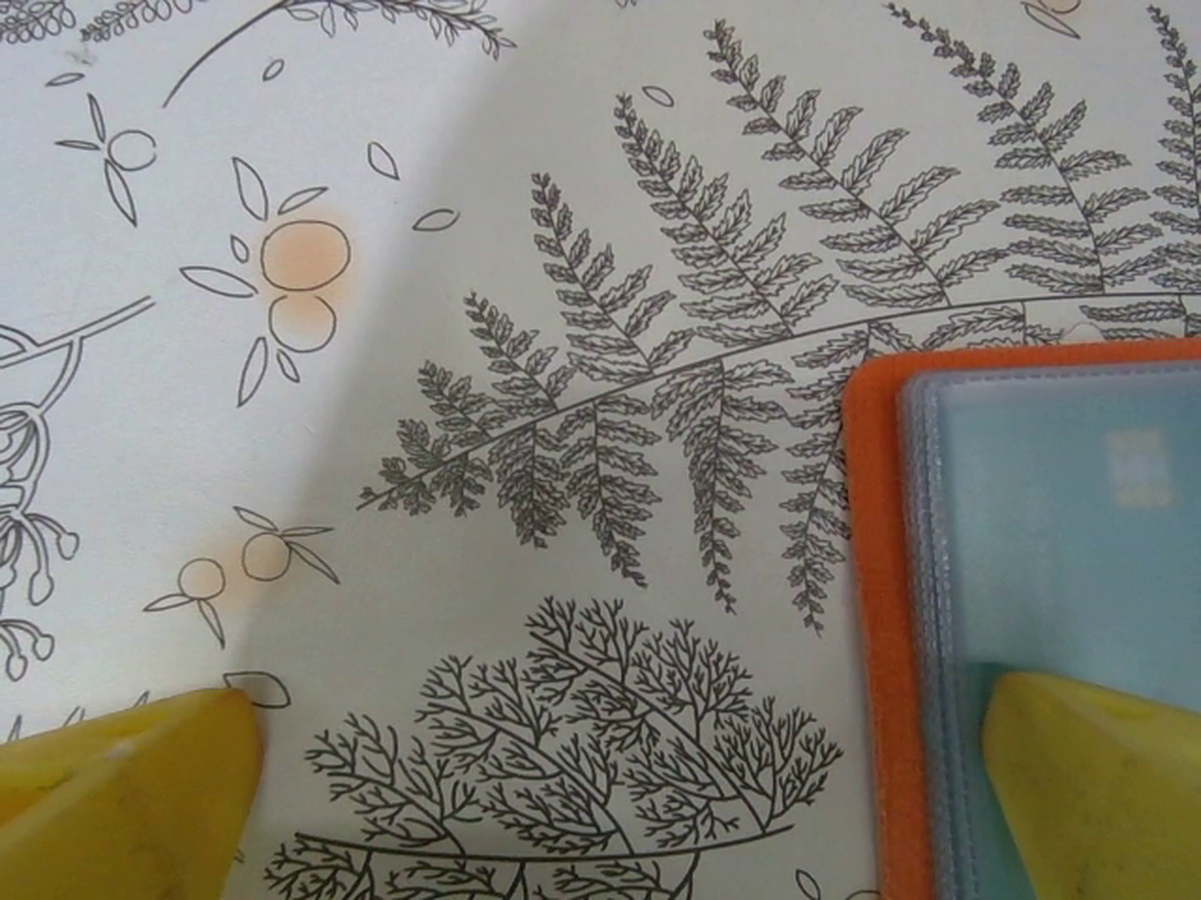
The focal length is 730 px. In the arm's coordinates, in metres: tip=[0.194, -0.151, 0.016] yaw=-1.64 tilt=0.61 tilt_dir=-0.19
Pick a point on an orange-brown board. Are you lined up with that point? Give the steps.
Orange-brown board: at (869, 404)
Going straight down, the gripper lands at: (616, 709)
Error right in the image ≈ 0.036 m
Error up in the image ≈ 0.042 m
Image right, in the arm's axes = (cos(yaw), sin(yaw)) = (cos(-1.64), sin(-1.64)) = (-0.069, -0.998)
Image up, in the arm's axes = (-sin(yaw), cos(yaw)) = (0.998, -0.069)
Move = error right × image right + error up × image up = 0.036 × (-0.069, -0.998) + 0.042 × (0.998, -0.069) = (0.039, -0.039) m
Goal = tip + move = (0.194, -0.151) + (0.039, -0.039) = (0.233, -0.190) m
Distance to move = √(0.039² + (-0.039)²) = 0.055 m
Lined up (within 0.02 m)? 0.055 ≥ 0.02, so no
